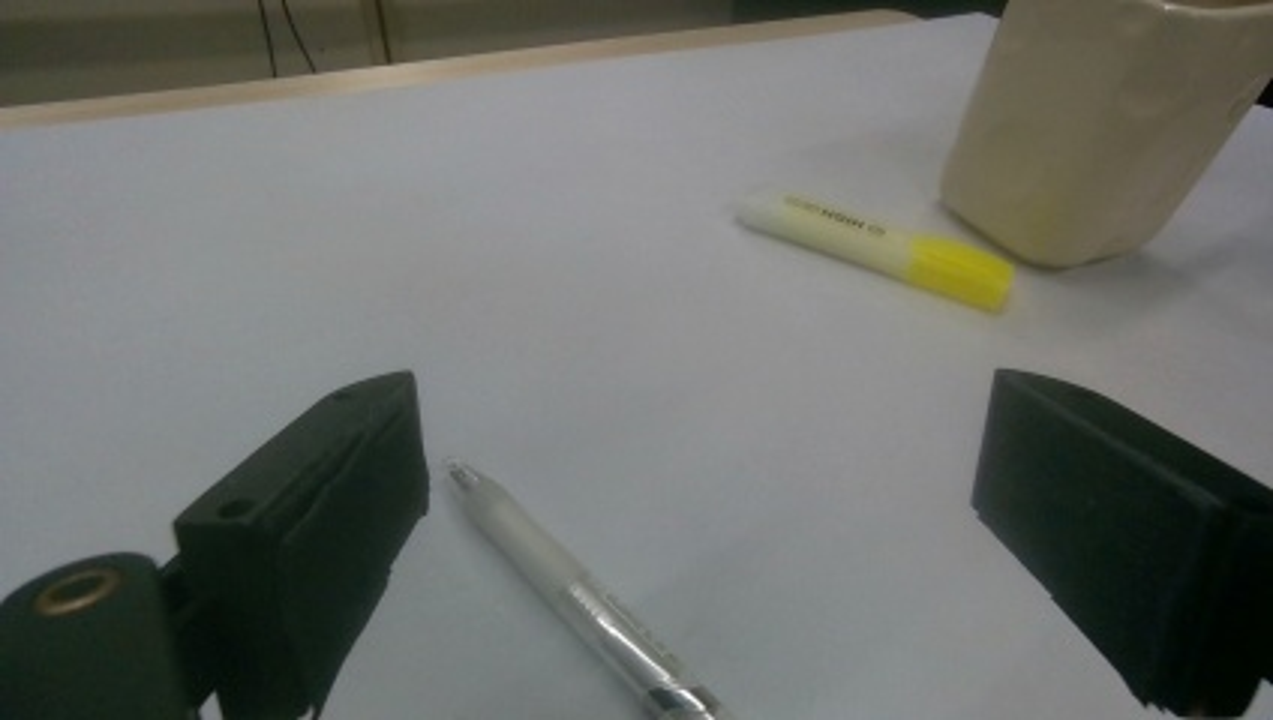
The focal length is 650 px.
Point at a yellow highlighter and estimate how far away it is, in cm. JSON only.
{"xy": [875, 247], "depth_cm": 27.7}
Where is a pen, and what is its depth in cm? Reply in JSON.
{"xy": [580, 601], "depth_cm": 16.2}
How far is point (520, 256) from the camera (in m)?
0.274
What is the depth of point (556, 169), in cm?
33.1
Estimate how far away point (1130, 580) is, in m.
0.068
